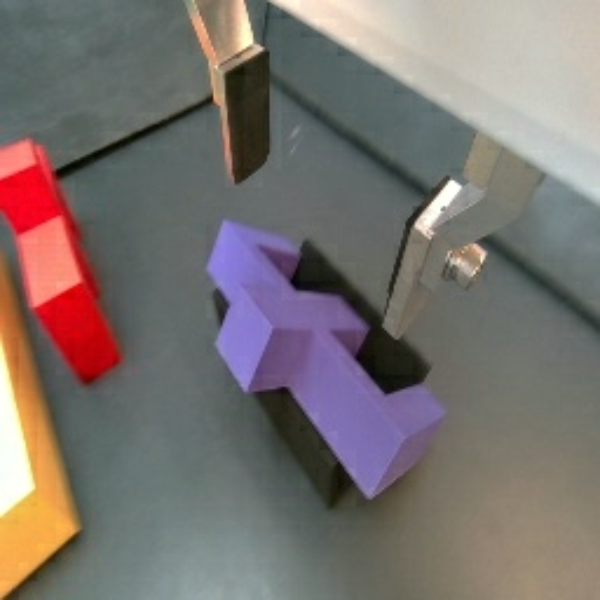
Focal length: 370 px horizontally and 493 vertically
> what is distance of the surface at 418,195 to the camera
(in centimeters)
approximately 37.5cm
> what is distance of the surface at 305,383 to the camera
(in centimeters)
approximately 20.2cm
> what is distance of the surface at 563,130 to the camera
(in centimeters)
approximately 5.9cm
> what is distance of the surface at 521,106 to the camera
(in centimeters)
approximately 6.2cm
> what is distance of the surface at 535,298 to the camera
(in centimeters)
approximately 30.3cm
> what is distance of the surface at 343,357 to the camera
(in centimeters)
approximately 19.5cm
